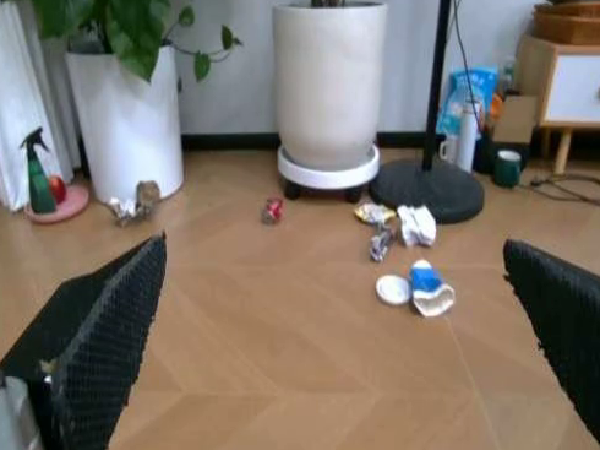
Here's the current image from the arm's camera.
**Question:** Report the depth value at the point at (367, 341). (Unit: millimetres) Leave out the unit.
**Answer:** 938

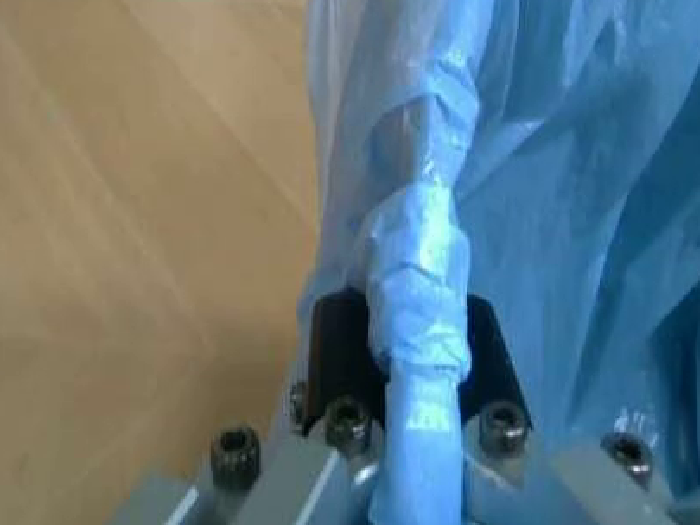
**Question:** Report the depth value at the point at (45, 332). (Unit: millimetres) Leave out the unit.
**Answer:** 505

